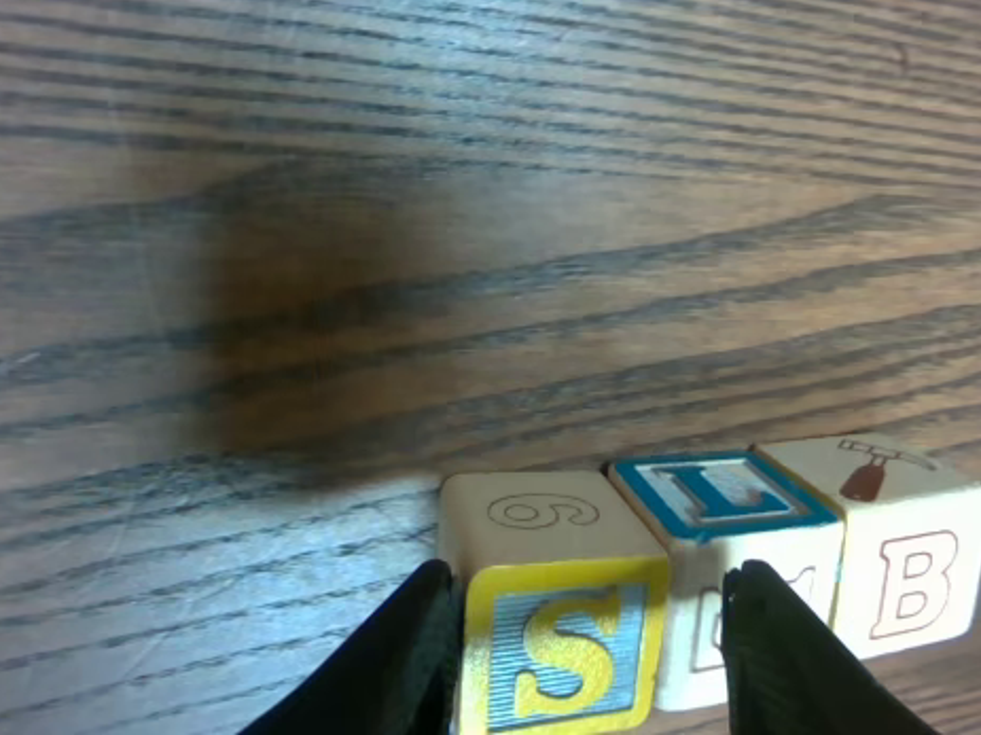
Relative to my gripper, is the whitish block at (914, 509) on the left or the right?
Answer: Right.
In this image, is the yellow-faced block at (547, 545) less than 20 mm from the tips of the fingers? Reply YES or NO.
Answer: YES.
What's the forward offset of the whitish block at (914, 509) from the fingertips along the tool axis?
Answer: About 0.019 m.
